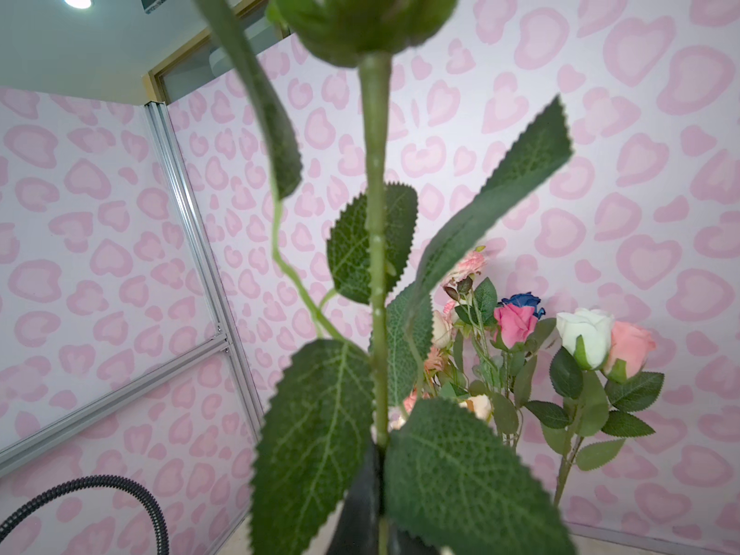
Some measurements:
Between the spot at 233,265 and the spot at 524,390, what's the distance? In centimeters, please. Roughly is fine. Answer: About 70cm
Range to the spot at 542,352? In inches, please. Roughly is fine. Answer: About 21in
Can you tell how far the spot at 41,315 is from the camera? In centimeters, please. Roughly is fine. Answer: About 56cm
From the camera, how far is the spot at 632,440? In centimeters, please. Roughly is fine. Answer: About 50cm
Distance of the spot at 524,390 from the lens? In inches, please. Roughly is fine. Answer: About 16in
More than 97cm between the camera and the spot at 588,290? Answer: No
